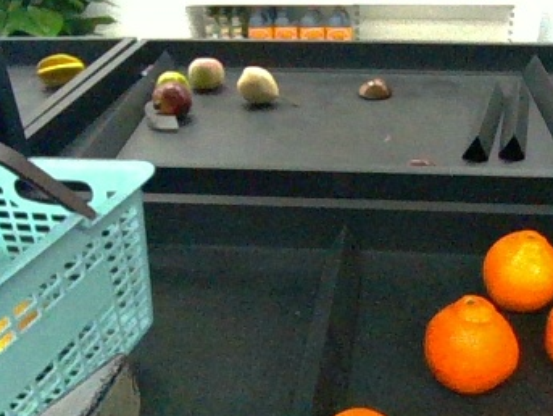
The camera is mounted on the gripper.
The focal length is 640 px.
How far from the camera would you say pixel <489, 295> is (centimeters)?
I'd say 78.0 centimeters.
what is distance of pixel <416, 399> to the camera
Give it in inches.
Somewhere near 25.9 inches.
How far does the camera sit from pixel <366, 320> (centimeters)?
It's 77.3 centimeters away.
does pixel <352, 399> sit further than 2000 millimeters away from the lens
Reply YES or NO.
NO
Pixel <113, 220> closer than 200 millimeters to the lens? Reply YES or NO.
NO
